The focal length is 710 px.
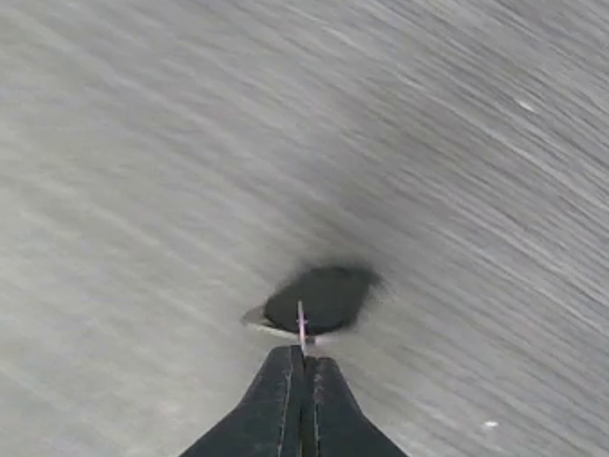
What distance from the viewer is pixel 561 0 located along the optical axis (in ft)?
0.659

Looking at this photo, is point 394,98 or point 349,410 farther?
point 394,98

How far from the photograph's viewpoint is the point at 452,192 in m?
0.201

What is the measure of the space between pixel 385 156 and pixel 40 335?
11.1 centimetres

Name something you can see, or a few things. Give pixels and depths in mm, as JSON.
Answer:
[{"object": "table", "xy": [4, 125], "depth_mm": 202}, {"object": "thin silver key", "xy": [302, 327], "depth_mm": 199}]

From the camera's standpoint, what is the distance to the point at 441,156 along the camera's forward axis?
0.201m

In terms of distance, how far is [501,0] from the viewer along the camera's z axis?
201 mm

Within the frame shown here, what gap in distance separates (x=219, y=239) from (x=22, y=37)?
78 millimetres

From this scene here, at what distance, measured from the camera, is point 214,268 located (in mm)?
201

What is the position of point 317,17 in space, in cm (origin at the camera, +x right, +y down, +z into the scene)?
(0.4, -5.8, 20.1)

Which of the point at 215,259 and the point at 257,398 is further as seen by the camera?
the point at 215,259

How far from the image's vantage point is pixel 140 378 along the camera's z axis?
0.659 feet

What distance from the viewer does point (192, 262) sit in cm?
20.1

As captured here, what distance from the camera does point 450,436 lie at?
200mm

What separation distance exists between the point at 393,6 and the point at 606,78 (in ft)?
0.207

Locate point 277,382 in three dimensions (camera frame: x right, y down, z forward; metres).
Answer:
(-0.005, 0.027, 0.122)

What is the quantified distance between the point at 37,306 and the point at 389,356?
10.2 cm
